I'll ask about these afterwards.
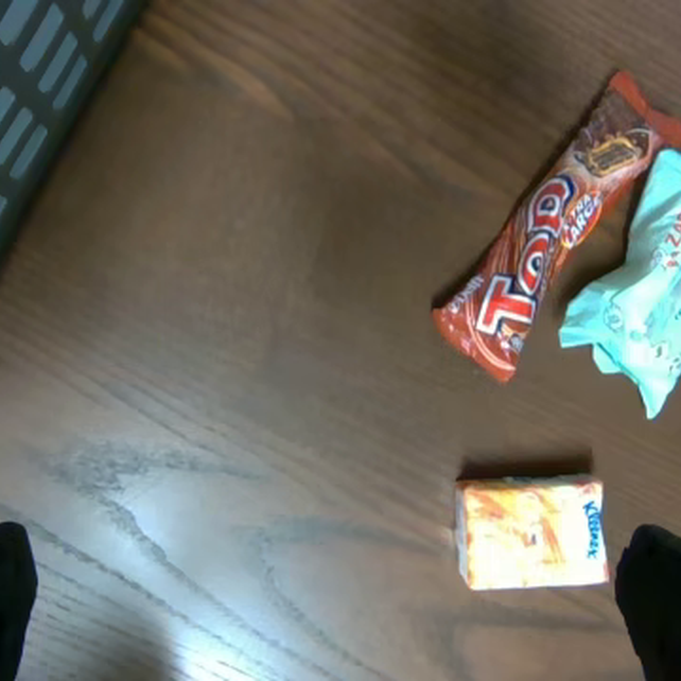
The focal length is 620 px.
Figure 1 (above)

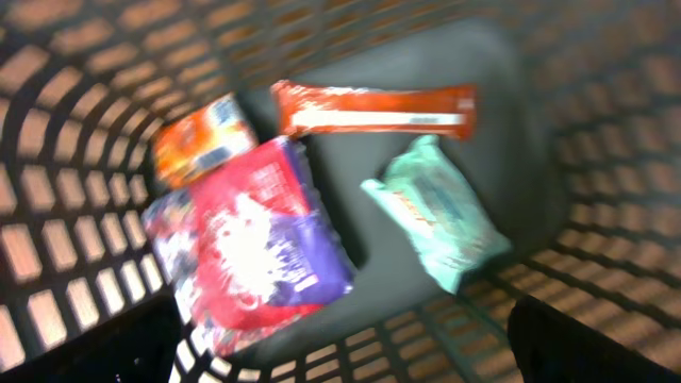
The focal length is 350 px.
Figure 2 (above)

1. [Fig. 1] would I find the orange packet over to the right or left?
Right
